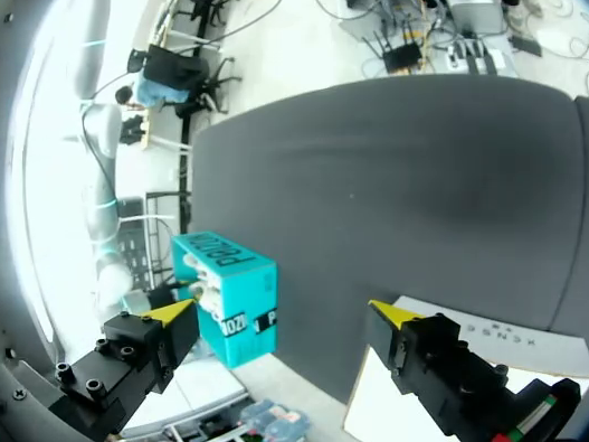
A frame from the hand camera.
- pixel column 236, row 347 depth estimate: 52 cm
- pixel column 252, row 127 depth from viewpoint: 61 cm
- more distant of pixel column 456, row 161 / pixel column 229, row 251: pixel column 229, row 251
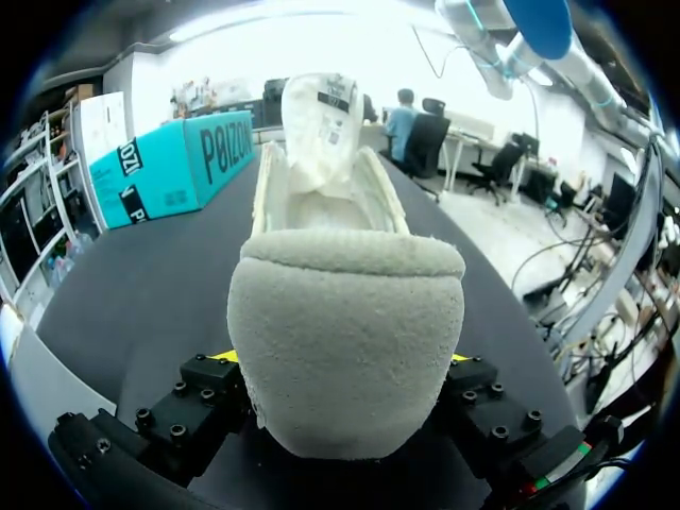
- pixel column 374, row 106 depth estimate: 252 cm
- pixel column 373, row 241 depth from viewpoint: 6 cm
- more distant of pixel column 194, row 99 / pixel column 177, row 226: pixel column 194, row 99
